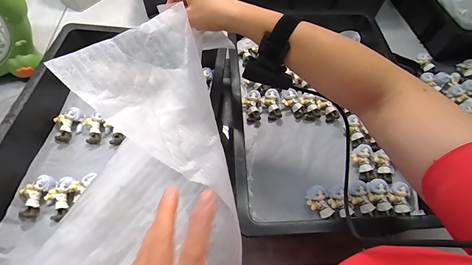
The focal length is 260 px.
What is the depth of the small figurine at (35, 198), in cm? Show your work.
Edge pixels: (45, 174), (20, 217)
True size ≈ 7.5 cm
Size in the image = √((45 - 20)² + (217 - 174)²) = 50 px
Depth = focal length · true size / size in the image = 260 · 7.5 / 50 = 39.0 cm
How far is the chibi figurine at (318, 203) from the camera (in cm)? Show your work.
Edge pixels: (312, 186), (325, 218)
True size ≈ 5.7 cm
Size in the image = √((325 - 312)² + (218 - 186)²) = 35 px
Depth = focal length · true size / size in the image = 260 · 5.7 / 35 = 42.3 cm
